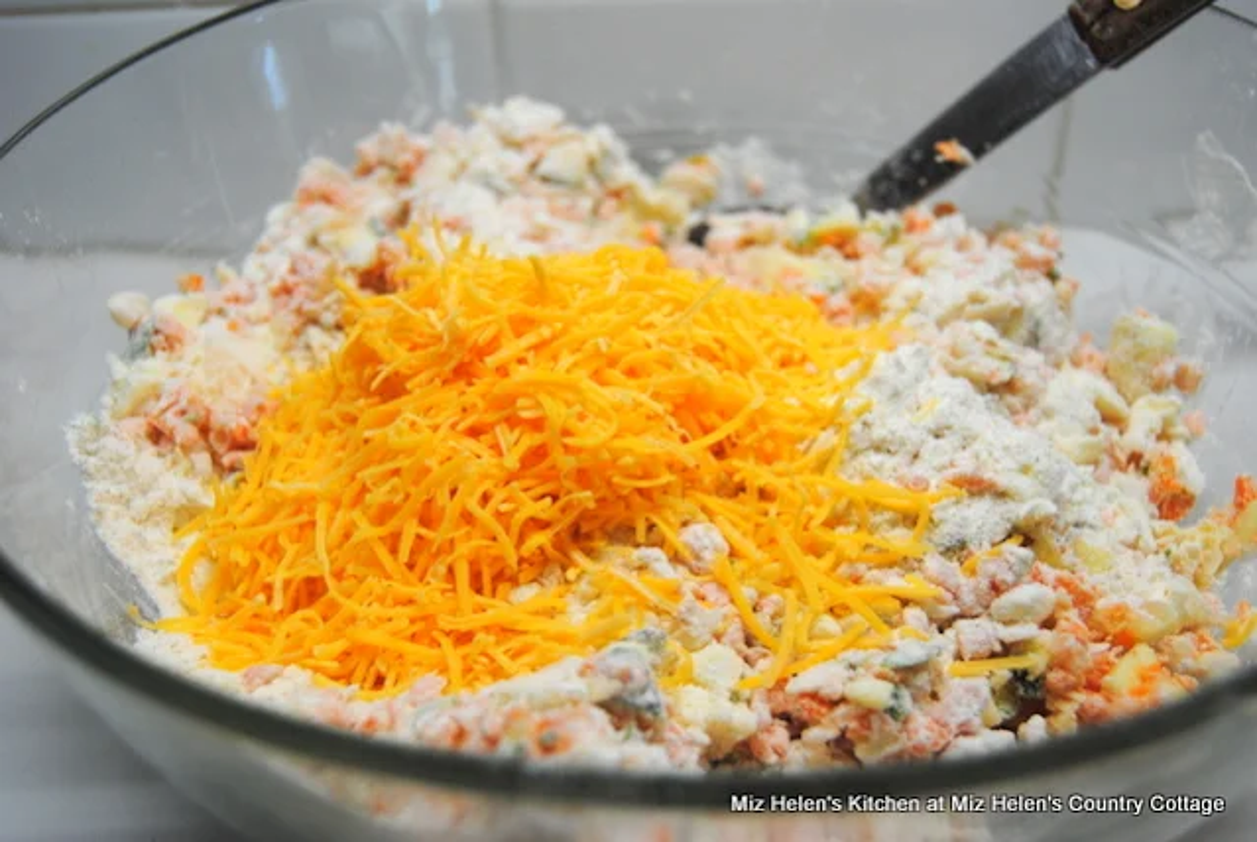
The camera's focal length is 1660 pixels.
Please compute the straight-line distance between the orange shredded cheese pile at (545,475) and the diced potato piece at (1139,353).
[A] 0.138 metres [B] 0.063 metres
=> [A]
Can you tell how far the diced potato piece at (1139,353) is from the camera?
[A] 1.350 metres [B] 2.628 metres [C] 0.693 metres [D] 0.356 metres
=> [D]
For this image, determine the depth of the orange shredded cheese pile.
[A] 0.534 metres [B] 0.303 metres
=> [B]
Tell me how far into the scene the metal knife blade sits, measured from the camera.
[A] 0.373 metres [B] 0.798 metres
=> [A]
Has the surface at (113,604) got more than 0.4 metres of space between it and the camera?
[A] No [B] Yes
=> [A]
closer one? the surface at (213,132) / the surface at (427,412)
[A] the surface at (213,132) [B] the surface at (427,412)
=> [B]
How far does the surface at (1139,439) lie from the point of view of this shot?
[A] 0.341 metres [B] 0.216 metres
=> [A]
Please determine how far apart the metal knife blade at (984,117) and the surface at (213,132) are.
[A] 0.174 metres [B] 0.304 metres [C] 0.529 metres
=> [A]
